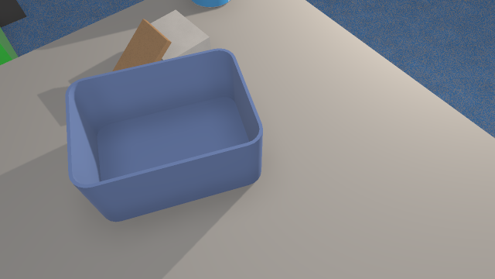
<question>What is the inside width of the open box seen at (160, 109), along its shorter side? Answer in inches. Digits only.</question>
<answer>5.0</answer>
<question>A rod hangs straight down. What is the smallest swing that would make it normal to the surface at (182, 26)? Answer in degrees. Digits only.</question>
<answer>0</answer>
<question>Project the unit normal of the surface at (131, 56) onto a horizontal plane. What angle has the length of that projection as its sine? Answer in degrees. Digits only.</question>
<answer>38</answer>
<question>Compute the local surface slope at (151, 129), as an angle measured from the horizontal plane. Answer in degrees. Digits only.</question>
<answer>0</answer>
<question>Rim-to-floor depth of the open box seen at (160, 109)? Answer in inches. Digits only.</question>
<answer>3.2</answer>
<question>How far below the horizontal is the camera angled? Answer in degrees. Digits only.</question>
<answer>57</answer>
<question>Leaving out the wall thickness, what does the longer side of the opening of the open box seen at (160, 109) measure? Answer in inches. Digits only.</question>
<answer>7.0</answer>
